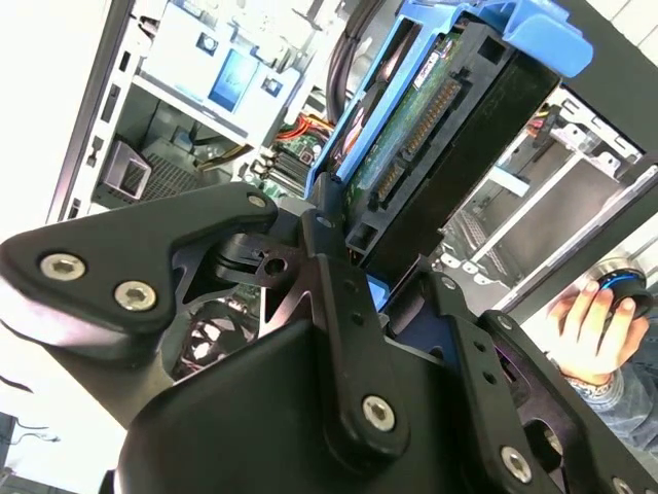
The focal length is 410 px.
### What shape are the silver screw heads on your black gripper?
Round

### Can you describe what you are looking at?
A black gripper holds a drive in a blue bracket above an open computer case, while a person's hand holds a round dark object off to the right.

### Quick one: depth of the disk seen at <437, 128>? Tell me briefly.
The camera is 11.8 centimetres from the disk seen at <437, 128>.

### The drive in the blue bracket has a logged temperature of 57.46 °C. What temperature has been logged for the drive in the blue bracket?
Its logged temperature is 57.46 °C.

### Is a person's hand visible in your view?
Yes, at the right edge.

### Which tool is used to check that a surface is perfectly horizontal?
A spirit level

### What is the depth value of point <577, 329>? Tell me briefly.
49.8 centimetres, roughly.

